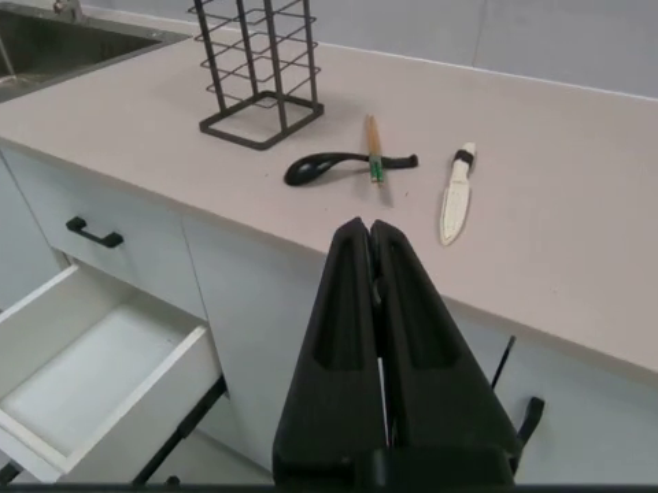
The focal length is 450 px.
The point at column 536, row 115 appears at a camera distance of 68.1 centimeters.
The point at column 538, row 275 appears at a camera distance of 40.5 centimeters.
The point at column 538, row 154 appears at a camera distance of 58.6 centimeters.
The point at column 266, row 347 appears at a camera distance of 62.0 centimeters.
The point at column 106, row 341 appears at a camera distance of 85.6 centimeters.
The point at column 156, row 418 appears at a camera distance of 66.7 centimeters.
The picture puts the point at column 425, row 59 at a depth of 87.8 centimeters.
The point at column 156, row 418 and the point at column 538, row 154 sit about 66.8 centimeters from each other.
